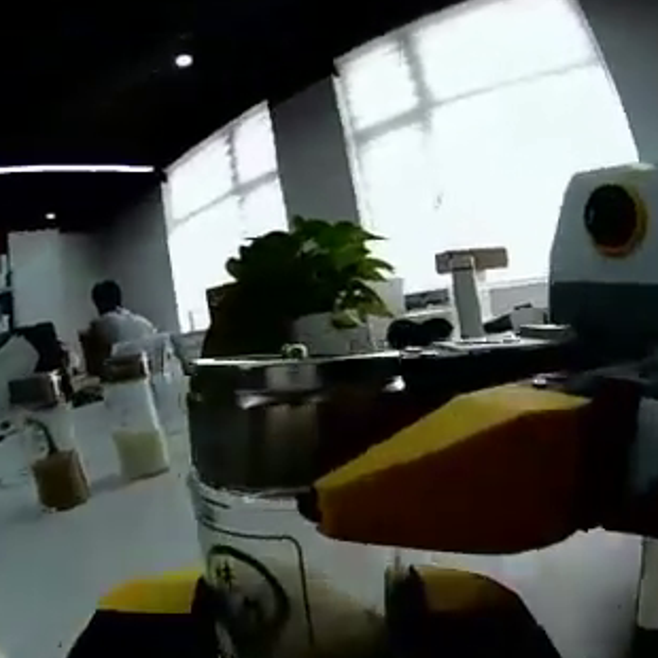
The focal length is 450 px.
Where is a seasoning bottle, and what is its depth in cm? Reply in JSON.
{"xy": [136, 429], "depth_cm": 40.6}
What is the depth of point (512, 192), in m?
2.06
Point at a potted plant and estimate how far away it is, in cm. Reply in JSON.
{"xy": [302, 289], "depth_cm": 100.4}
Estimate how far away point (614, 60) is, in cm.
142.4
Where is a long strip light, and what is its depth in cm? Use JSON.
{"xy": [28, 168], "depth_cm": 283.8}
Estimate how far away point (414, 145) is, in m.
2.37
